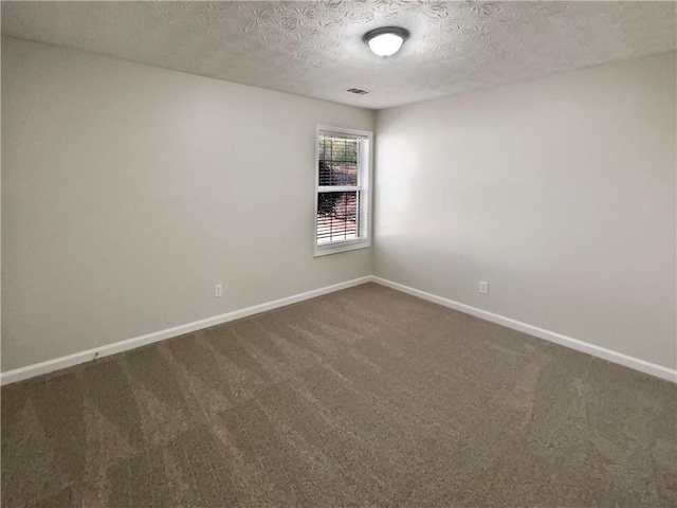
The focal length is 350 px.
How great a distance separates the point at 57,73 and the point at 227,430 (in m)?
2.66

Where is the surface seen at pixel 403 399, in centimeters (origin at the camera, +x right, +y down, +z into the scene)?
(44, 98, 233)

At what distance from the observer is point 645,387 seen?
2473mm

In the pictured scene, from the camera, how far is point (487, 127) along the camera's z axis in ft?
11.3

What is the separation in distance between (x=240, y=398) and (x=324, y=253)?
2.27 meters

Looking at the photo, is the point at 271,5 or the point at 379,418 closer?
the point at 271,5

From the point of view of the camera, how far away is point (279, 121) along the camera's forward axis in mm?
3623

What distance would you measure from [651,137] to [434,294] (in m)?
2.39

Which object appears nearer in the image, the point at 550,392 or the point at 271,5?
the point at 271,5

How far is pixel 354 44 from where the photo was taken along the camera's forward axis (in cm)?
230

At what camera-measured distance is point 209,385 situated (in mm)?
2438

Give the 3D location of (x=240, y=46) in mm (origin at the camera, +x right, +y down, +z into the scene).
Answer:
(-660, -1401, 2338)

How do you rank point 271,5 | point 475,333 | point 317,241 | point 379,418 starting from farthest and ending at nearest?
point 317,241, point 475,333, point 379,418, point 271,5

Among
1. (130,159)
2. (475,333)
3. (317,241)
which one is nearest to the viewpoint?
(130,159)

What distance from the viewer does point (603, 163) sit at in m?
2.73

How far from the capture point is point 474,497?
1602 millimetres

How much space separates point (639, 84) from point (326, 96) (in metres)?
2.68

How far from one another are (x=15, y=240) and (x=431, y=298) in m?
3.84

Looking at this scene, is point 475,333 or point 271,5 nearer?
point 271,5

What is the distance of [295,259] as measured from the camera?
4.02 meters

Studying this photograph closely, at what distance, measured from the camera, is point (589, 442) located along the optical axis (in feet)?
6.40

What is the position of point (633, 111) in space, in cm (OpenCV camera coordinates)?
(218, -105, 256)

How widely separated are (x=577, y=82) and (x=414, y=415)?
9.42ft
